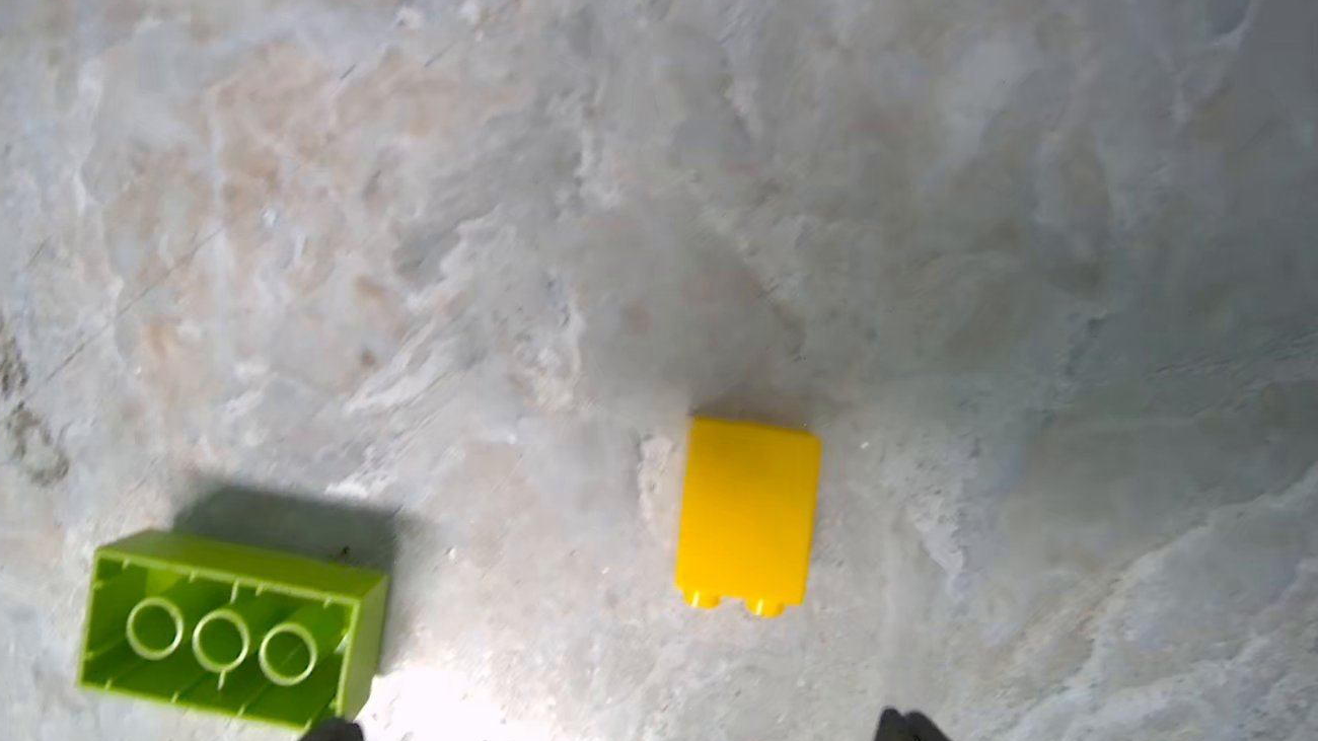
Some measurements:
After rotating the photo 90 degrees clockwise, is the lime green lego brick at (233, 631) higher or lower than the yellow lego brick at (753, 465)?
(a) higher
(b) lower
(a)
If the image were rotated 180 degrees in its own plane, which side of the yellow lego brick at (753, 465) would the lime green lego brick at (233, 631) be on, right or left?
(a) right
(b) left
(a)
